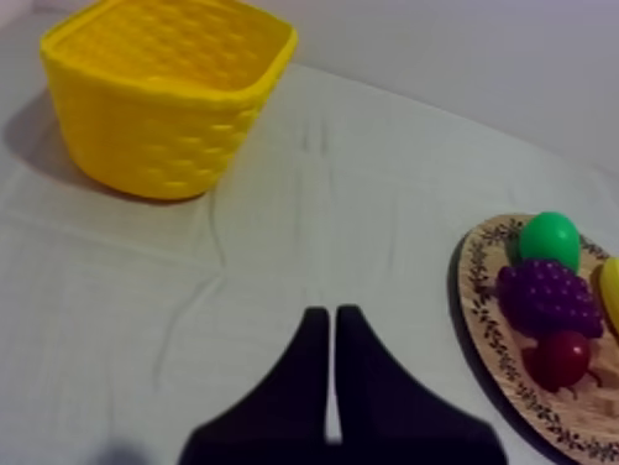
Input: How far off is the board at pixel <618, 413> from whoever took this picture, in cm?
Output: Around 35.4 centimetres.
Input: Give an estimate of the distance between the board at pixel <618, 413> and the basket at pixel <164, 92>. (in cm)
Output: It comes to 46.9 centimetres.
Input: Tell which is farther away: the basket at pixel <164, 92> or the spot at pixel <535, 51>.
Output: The spot at pixel <535, 51> is farther.
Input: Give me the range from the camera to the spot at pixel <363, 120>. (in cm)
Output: About 60.0 centimetres.
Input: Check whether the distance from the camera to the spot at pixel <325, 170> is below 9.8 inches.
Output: No
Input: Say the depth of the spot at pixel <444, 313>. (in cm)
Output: Looks like 39.7 centimetres.
